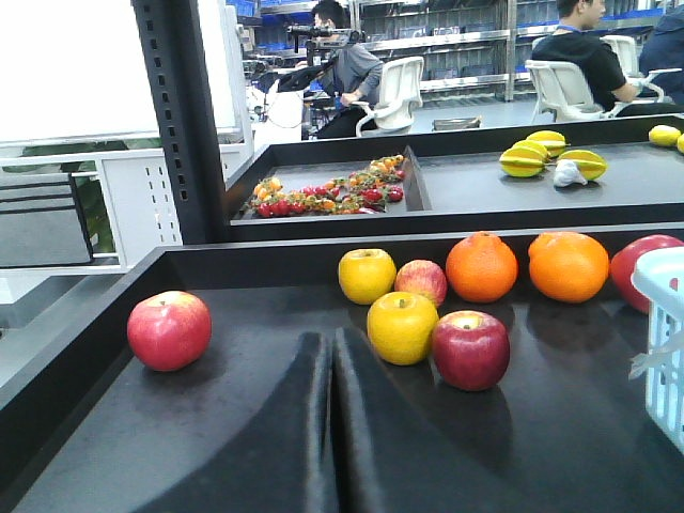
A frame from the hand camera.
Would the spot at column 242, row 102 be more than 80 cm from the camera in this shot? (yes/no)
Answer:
yes
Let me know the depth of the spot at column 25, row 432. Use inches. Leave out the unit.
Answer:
20.1
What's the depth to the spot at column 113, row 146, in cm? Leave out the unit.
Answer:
161.7
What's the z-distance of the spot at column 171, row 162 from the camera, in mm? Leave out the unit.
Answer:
821
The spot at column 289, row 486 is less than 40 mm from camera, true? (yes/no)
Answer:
no
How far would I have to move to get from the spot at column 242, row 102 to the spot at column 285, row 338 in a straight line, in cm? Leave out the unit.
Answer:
100.3
